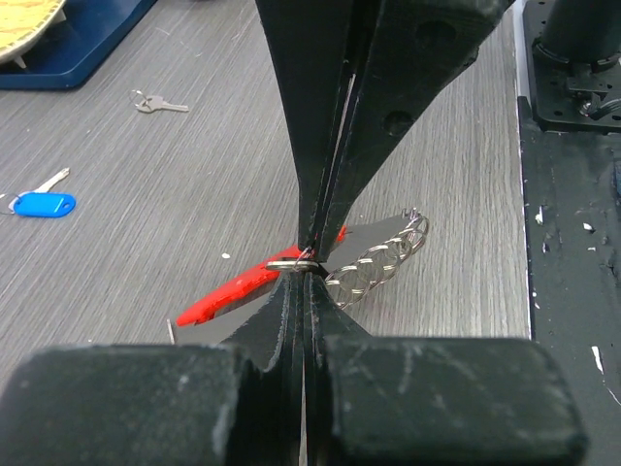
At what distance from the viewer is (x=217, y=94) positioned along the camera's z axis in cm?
36.2

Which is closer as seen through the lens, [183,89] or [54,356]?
[54,356]

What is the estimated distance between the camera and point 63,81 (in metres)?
0.376

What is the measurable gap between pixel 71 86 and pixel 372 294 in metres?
0.369

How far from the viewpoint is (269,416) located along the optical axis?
57 millimetres

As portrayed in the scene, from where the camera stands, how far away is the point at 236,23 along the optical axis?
1.442 feet

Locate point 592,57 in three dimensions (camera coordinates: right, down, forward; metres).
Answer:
(0.232, -0.146, 0.311)

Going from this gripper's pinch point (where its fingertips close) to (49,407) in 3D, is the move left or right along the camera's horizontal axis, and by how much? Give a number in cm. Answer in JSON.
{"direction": "left", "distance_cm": 1.8}

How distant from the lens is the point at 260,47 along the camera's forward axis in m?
0.405

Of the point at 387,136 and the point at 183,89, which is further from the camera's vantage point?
the point at 183,89

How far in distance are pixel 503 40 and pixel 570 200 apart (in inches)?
8.15

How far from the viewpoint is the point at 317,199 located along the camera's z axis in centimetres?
13.8

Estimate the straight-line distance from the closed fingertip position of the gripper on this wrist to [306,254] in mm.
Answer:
20

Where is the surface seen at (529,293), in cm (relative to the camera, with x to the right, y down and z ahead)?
(12.8, 3.4, 22.1)

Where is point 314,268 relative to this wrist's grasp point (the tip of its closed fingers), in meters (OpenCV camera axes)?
(0.005, -0.003, 0.020)

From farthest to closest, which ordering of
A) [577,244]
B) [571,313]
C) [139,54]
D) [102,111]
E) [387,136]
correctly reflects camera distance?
1. [139,54]
2. [102,111]
3. [577,244]
4. [571,313]
5. [387,136]

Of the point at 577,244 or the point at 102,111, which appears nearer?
the point at 577,244

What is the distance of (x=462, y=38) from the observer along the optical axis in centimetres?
7.6

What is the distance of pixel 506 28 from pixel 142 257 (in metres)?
0.408

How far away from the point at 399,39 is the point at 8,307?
11.36 inches

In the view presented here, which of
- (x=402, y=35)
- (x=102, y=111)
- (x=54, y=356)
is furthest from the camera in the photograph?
(x=102, y=111)

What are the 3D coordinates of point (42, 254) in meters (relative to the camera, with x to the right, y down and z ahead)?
(-0.193, 0.014, 0.270)

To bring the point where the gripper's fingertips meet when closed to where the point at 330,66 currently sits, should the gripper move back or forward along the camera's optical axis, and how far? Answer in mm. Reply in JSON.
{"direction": "back", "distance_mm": 55}

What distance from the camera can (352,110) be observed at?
10.6 cm

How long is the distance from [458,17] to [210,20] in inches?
18.08

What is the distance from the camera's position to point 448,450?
29 millimetres

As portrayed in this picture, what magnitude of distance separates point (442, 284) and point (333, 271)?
9.1 centimetres
